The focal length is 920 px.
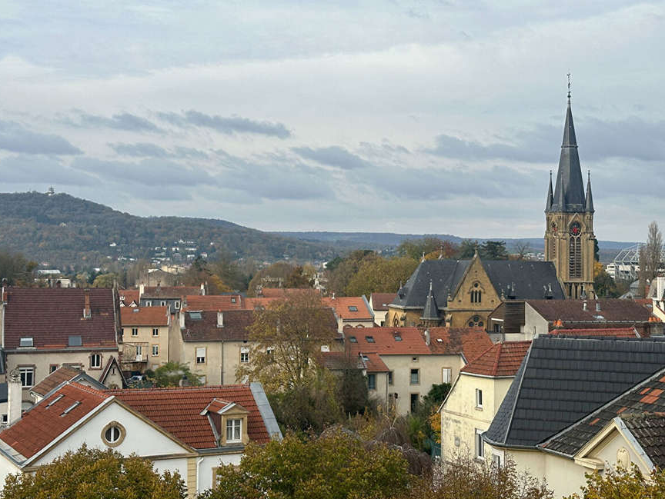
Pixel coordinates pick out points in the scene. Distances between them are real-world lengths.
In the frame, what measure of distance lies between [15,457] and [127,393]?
3.79 m

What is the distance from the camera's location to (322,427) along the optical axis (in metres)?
46.9

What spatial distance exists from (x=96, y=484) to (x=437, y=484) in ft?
23.2

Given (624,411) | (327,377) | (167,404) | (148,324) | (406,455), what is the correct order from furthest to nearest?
(148,324), (327,377), (406,455), (167,404), (624,411)

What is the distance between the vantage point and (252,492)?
2016 centimetres

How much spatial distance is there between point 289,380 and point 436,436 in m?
11.1

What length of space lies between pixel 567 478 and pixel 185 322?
49.0 m

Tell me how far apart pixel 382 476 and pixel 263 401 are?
34.7 feet

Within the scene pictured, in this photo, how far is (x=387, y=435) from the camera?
44.0 metres

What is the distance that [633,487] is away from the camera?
11447mm

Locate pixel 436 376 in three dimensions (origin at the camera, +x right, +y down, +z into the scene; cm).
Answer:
(707, 861, 6236)

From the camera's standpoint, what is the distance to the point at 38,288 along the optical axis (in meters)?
62.9

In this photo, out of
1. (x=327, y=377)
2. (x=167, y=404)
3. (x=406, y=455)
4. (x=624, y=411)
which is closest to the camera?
(x=624, y=411)

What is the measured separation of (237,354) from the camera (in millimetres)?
64936

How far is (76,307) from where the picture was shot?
61.2m

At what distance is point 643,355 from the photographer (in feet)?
66.5

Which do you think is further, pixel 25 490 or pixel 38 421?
pixel 38 421

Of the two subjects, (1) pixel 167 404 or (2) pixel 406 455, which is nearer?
(1) pixel 167 404

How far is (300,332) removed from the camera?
56573 mm

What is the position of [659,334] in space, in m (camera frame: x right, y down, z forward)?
(12.84, 3.32, 36.02)

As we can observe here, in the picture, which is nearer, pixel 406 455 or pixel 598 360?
pixel 598 360

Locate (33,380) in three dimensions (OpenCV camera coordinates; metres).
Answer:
(-18.38, 8.09, 56.49)

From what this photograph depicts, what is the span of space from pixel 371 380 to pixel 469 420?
31978mm
